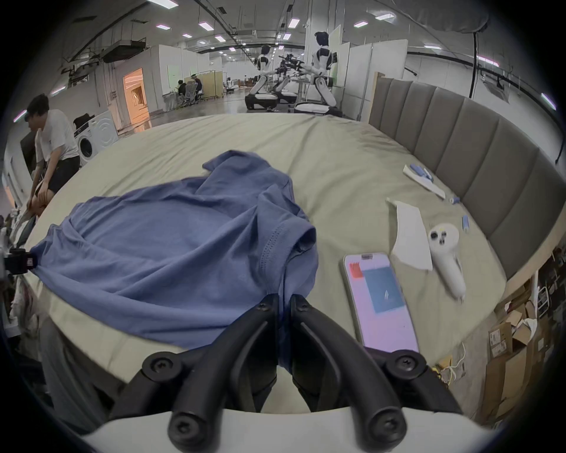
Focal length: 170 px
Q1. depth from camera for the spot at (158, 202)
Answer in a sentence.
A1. The spot at (158, 202) has a depth from the camera of 22.7 centimetres.

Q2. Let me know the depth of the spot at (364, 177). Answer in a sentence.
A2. From the lens, the spot at (364, 177) is about 34.9 centimetres away.

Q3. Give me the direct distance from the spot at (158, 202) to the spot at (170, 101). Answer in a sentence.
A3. The 3D distance between the spot at (158, 202) and the spot at (170, 101) comes to 746.4 centimetres.

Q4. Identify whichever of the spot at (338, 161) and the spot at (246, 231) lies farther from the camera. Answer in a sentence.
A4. Comparing the spot at (246, 231) and the spot at (338, 161), the more distant object is the spot at (338, 161).

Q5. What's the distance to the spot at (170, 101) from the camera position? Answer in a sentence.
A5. Looking through the camera, the spot at (170, 101) is about 424.3 centimetres away.

